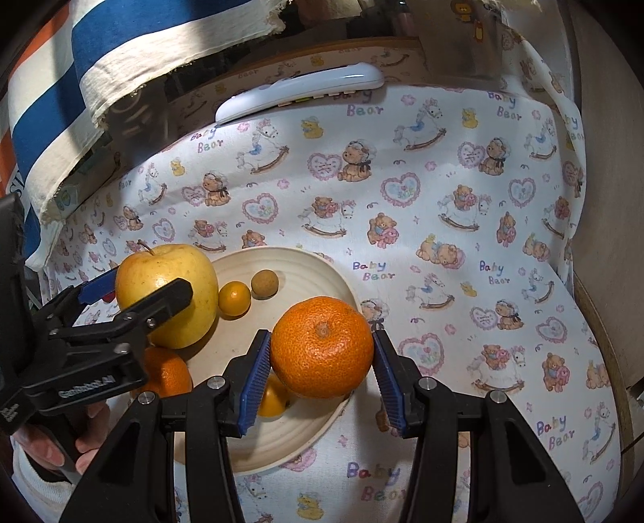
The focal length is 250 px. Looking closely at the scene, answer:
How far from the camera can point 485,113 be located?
0.463ft

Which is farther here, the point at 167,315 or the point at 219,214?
the point at 219,214

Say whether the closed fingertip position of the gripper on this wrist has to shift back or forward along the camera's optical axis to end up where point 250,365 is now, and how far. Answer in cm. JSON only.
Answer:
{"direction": "back", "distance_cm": 4.6}

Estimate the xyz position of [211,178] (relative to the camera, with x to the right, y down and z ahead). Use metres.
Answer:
(-0.103, -0.086, 0.202)

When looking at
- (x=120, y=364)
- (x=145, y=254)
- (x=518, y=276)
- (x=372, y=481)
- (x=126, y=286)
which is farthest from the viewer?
(x=518, y=276)

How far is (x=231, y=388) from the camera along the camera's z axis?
0.07 m

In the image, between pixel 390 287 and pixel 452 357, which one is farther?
pixel 390 287

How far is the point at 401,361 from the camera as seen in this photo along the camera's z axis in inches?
3.49

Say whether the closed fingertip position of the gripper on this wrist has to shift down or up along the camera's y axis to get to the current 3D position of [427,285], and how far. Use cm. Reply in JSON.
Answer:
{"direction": "up", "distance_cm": 2.5}

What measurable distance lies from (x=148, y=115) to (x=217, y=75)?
0.392 feet

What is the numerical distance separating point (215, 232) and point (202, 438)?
0.23 m

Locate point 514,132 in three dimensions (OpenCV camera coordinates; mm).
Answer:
(171, -124, 144)

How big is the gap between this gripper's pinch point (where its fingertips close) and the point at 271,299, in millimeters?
89

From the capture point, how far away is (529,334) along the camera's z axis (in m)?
0.15

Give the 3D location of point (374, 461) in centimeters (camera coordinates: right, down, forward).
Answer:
(3.0, 10.8, 10.8)

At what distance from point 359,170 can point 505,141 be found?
14.3 cm

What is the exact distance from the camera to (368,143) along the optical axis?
0.18 m

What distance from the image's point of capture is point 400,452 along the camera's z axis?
0.11 meters

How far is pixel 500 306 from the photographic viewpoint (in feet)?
0.60

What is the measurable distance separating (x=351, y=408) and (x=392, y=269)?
12.5 centimetres

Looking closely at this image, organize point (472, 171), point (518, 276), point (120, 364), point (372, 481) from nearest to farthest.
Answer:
point (120, 364), point (372, 481), point (472, 171), point (518, 276)

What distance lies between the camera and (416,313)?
6.99 inches

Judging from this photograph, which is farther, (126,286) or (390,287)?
(390,287)

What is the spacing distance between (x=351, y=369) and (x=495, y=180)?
0.21 m

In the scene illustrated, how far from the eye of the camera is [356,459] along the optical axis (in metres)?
0.11

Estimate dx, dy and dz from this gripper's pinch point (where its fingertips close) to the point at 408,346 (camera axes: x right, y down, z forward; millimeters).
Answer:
(58, 15, 30)

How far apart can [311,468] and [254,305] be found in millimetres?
139
